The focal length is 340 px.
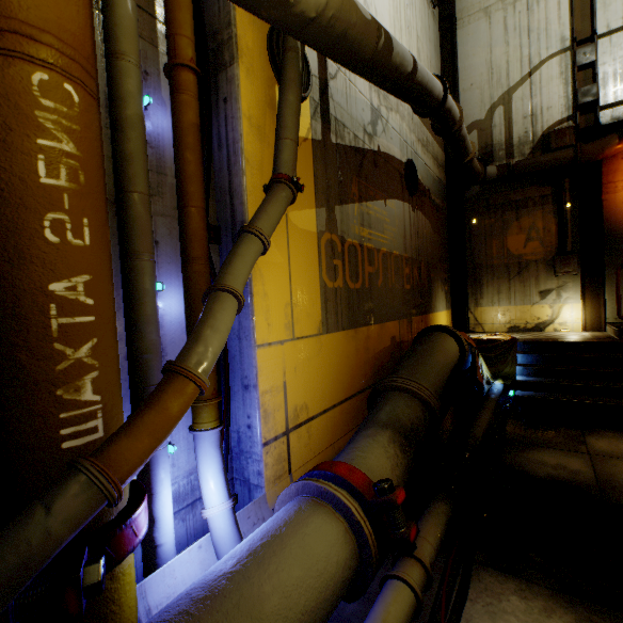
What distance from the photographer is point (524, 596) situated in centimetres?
265

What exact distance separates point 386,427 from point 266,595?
7.22 ft

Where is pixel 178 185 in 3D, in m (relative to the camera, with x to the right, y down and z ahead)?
(-1.19, -1.13, 3.07)

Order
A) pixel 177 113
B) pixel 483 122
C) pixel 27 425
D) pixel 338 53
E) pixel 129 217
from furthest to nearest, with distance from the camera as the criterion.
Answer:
pixel 483 122 > pixel 338 53 > pixel 177 113 > pixel 129 217 > pixel 27 425

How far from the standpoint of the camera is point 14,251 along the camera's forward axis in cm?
182

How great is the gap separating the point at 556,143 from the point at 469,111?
9.21 feet

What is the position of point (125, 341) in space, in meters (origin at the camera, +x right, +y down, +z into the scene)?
(-1.59, 0.26, 2.91)

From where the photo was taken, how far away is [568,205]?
9.60m

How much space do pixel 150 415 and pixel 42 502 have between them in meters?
0.58

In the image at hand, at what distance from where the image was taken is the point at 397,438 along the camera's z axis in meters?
3.70

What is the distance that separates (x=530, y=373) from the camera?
764 centimetres

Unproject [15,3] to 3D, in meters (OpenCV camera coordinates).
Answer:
(-1.57, -1.63, 1.83)

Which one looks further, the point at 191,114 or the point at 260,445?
the point at 260,445

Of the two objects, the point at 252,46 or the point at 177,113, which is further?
the point at 252,46

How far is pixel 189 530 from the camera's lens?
3350mm

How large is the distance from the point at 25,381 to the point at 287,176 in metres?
2.72

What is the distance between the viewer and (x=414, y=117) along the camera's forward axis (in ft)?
28.2

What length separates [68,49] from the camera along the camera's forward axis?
6.62 feet

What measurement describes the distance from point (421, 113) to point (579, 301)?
737 cm

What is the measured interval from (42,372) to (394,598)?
267 centimetres

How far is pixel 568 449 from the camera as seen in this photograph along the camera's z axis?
509 cm

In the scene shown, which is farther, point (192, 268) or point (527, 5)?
point (527, 5)

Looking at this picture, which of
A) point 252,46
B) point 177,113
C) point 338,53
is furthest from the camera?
point 252,46
